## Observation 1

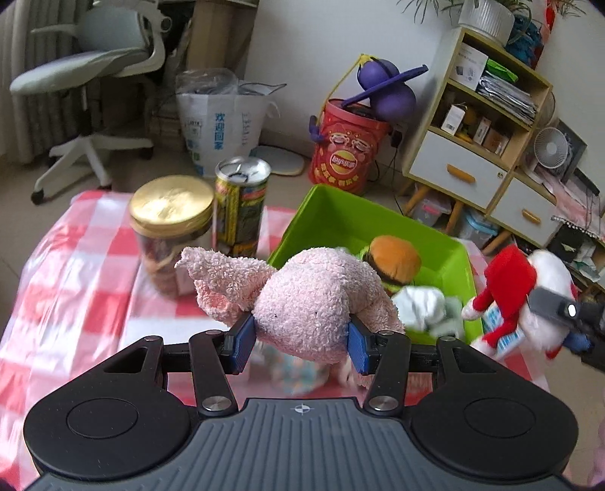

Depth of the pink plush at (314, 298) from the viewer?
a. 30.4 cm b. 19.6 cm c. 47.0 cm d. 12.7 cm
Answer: d
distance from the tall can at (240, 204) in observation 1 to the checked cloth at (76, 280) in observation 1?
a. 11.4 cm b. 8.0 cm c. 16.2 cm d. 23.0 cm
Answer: d
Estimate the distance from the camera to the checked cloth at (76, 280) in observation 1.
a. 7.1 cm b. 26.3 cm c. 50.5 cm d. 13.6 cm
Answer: b
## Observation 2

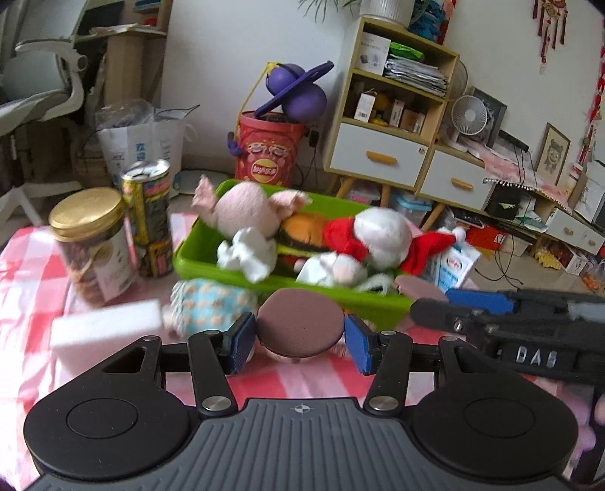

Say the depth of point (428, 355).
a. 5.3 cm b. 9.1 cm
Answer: b
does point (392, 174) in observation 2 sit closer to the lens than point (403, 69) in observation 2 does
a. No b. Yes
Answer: a
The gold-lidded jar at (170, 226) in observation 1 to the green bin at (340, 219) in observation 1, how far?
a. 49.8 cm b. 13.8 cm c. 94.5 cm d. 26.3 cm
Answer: d
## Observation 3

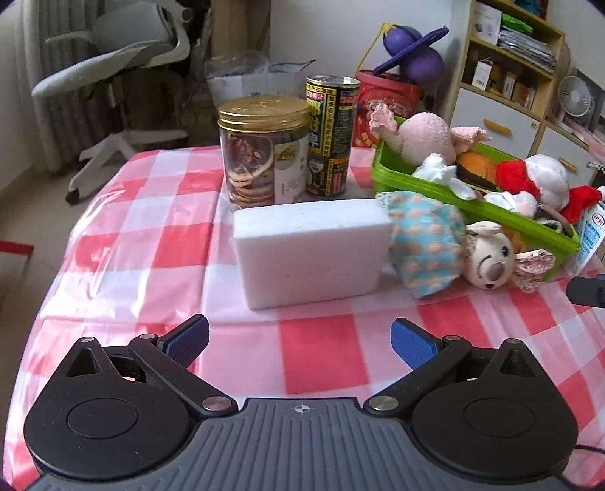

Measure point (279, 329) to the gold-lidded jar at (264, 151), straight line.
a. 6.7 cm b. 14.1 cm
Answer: b
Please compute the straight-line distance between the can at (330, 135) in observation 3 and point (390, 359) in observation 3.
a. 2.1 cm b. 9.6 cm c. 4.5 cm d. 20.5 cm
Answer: d
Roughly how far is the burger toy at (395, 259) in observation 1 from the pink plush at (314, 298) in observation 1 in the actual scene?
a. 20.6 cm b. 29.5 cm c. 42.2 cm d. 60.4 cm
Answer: a
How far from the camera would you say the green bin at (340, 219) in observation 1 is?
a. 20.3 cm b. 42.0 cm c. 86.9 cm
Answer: b
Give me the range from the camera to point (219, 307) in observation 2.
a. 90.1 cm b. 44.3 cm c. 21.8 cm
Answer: c
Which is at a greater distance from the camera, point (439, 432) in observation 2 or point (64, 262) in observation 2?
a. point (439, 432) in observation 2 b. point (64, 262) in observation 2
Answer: b
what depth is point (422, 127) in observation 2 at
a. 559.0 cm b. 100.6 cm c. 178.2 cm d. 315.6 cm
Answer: b
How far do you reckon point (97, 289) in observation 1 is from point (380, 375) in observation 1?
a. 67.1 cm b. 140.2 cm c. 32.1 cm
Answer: c
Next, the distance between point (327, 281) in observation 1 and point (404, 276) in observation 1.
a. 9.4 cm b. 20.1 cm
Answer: b
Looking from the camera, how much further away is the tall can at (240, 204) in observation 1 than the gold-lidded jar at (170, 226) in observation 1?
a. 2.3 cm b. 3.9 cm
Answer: b
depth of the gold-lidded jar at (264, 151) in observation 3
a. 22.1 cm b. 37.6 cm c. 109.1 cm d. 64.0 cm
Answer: a
